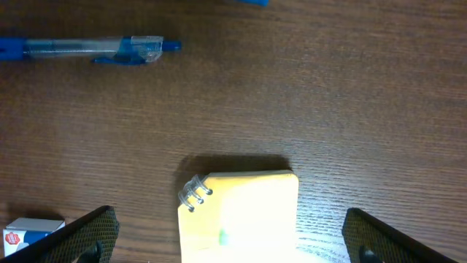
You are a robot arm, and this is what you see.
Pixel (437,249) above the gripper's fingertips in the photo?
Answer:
no
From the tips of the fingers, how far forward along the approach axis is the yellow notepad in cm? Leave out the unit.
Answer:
4.8
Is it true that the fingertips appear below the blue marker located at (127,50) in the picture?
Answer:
yes
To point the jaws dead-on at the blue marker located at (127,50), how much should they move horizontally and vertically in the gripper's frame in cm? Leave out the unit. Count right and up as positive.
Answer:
(-6.2, 5.6)
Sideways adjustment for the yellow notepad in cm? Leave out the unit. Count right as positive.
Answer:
0.4
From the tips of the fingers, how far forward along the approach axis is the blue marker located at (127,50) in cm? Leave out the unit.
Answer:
7.3
